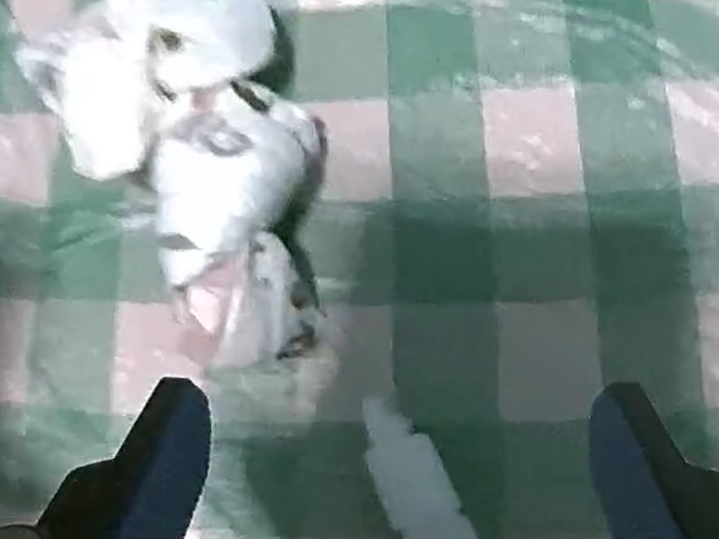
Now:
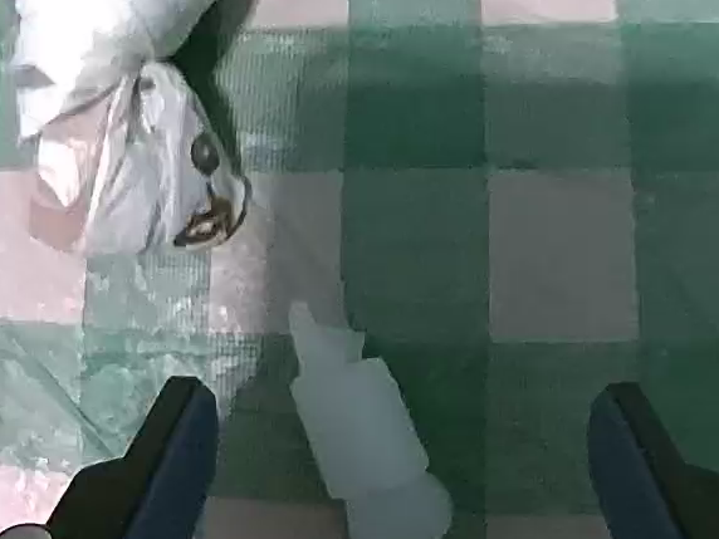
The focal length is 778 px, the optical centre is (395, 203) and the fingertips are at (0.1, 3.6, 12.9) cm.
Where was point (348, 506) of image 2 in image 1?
out of view
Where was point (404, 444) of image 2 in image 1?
[443, 492]
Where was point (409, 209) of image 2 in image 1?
[441, 329]
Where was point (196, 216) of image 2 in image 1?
[292, 339]
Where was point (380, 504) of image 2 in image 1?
[426, 536]
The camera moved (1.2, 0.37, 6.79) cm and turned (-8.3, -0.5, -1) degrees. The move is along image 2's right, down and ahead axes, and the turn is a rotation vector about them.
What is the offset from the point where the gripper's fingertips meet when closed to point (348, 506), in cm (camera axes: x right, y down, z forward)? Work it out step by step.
Match in image 1: out of view, so can't triangulate
Depth ≈ 13.9 cm
Right of the camera ≈ -0.9 cm
Down from the camera ≈ 5.7 cm
From the fingertips = (right, down, depth) - fingertips = (-0.9, 5.7, 13.9) - (0.1, 3.6, 12.9) = (-1.0, 2.1, 1.0) cm
If I closed now, would that point be between the fingertips? no
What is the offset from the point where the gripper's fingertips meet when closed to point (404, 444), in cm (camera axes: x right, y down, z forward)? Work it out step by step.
Match in image 1: (443, 492)
Lens distortion: too large to triangulate
Depth ≈ 13.6 cm
Right of the camera ≈ 0.2 cm
Down from the camera ≈ 4.4 cm
From the fingertips = (right, down, depth) - fingertips = (0.2, 4.4, 13.6) - (0.1, 3.6, 12.9) = (0.1, 0.8, 0.7) cm
If I closed now, would that point be between the fingertips? yes
